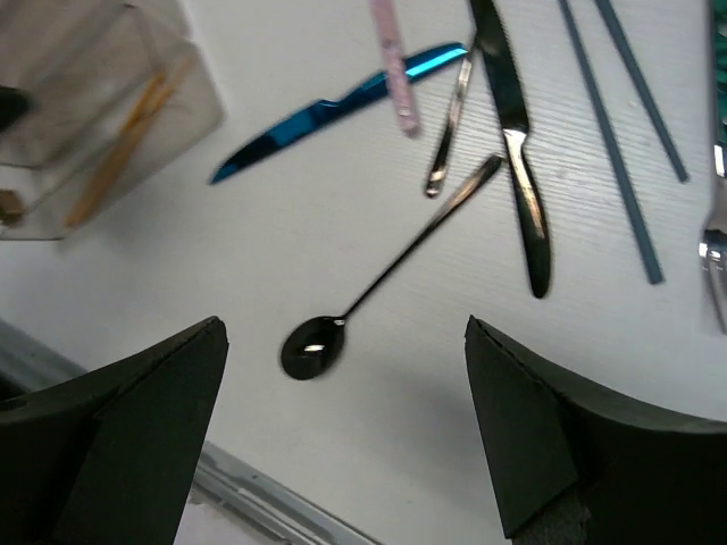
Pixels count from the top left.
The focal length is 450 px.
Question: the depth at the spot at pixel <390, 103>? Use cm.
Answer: Roughly 30.3 cm from the viewpoint.

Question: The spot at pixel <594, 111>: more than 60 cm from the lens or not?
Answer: No

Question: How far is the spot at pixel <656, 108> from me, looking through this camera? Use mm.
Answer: Somewhere near 246 mm.

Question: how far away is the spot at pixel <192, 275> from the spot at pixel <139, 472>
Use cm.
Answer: 30.3 cm

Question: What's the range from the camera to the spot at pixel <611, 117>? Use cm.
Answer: It's 25.6 cm away.

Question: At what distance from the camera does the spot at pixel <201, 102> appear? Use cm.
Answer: It's 33.2 cm away.

